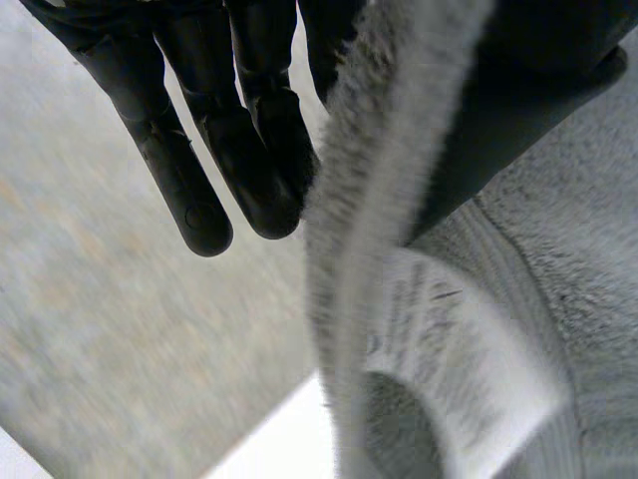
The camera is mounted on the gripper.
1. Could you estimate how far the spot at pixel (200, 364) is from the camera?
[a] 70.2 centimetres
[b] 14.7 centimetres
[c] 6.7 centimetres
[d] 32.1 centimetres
[a] 70.2 centimetres
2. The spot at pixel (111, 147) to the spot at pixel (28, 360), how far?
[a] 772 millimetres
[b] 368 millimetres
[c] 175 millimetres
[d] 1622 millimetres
[b] 368 millimetres
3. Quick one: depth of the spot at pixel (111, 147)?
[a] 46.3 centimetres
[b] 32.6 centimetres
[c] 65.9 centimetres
[c] 65.9 centimetres
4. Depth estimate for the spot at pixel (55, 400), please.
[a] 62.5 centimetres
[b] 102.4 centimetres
[a] 62.5 centimetres
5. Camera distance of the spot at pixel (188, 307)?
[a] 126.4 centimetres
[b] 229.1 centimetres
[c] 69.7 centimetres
[c] 69.7 centimetres
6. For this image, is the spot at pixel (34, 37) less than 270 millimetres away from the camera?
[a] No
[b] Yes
[a] No
